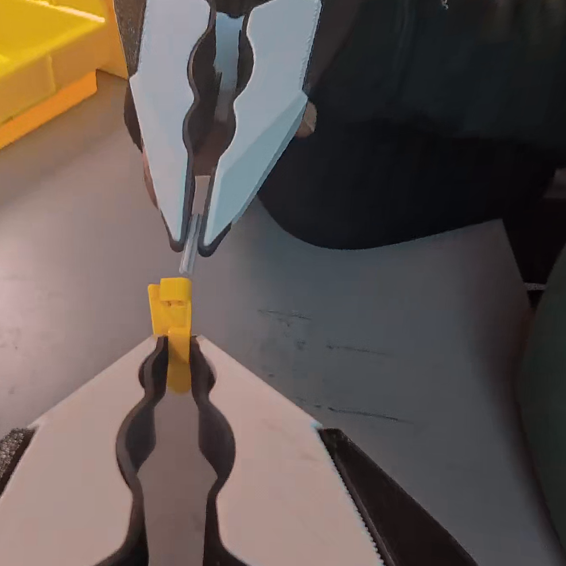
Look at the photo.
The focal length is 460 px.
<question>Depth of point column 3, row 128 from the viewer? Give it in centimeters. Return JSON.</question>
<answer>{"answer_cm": 32.9}</answer>
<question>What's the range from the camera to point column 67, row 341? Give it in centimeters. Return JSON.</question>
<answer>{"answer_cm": 22.2}</answer>
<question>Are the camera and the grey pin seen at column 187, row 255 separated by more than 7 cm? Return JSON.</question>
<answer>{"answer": true}</answer>
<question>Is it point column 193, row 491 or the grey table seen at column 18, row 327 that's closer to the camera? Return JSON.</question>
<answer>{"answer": "point column 193, row 491"}</answer>
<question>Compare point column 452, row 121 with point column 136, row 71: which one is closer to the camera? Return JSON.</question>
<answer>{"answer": "point column 136, row 71"}</answer>
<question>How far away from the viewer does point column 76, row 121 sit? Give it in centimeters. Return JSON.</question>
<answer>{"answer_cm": 37.6}</answer>
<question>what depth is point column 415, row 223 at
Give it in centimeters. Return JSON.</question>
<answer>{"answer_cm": 30.6}</answer>
